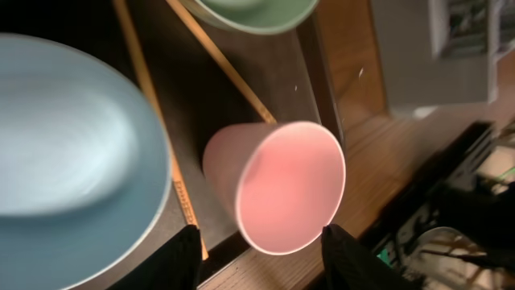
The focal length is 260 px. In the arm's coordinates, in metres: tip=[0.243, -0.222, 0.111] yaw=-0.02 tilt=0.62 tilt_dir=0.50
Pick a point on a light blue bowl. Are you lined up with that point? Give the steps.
Light blue bowl: at (61, 246)
Where the gripper would land if it went straight down: (175, 168)
Offset right in the picture ≈ -0.069 m
Offset up in the picture ≈ -0.032 m
Picture right, in the arm's axes = (cos(yaw), sin(yaw)) = (cos(-0.02), sin(-0.02)) = (1.000, -0.020)
Picture up, in the arm's axes = (-sin(yaw), cos(yaw)) = (0.020, 1.000)
Move = offset right * picture right + offset up * picture up = -0.069 * (1.000, -0.020) + (-0.032) * (0.020, 1.000) = (-0.070, -0.031) m
New position = tip + move = (0.243, -0.222) + (-0.070, -0.031) = (0.173, -0.253) m
Distance to move = sqrt((-0.070)^2 + (-0.031)^2) = 0.077 m
Lined up (within 0.02 m)? 0.077 >= 0.02, so no
